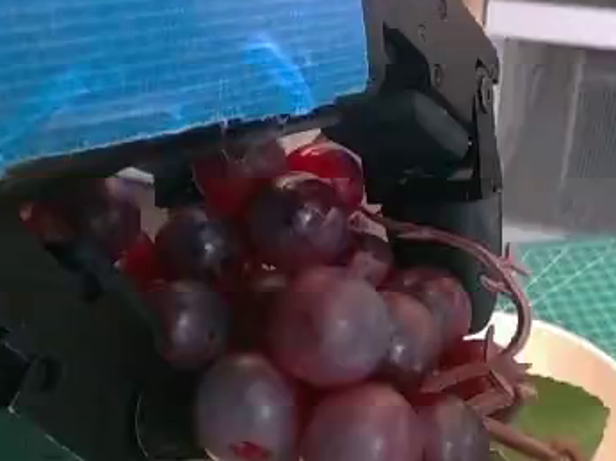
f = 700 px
Verify: the surface at (120, 104) has smaller depth from the camera than the surface at (111, 331).
a: Yes b: No
a
Camera distance of the surface at (597, 319)?
a: 723 mm b: 1320 mm c: 2409 mm d: 396 mm
d
does the surface at (308, 394) sit further than 70 mm away from the lens
a: Yes b: No
a
I want the depth gap: how far behind the surface at (186, 264) is the surface at (527, 34)?
a: 569 mm b: 2696 mm c: 1605 mm d: 955 mm
d
